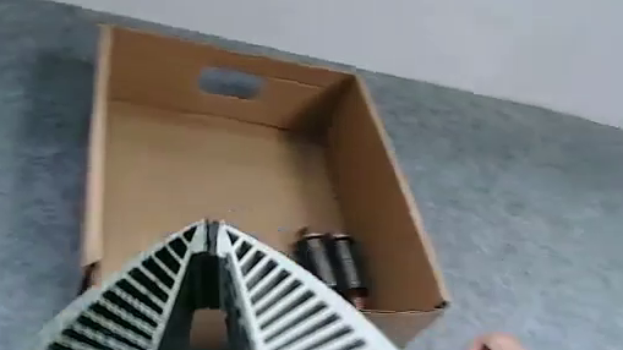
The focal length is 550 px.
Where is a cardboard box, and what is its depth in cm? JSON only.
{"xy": [386, 189], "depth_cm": 34.4}
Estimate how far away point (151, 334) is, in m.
0.094
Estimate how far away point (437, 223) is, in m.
0.430
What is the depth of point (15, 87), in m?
0.392
